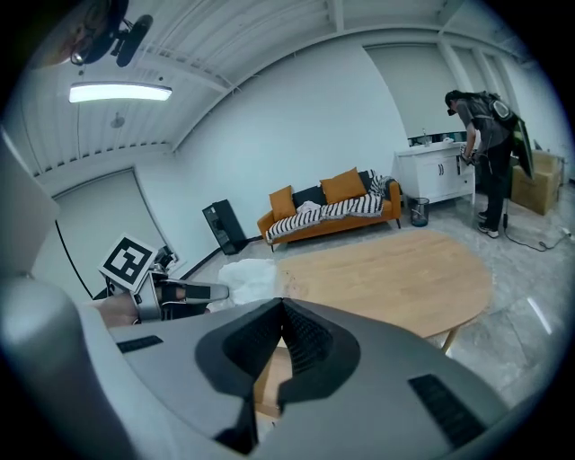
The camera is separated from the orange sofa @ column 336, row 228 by 1.45 m.
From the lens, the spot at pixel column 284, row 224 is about 1.77 m away.
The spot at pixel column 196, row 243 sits 2.70 m from the camera.
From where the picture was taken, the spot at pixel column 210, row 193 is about 2.61 m away.
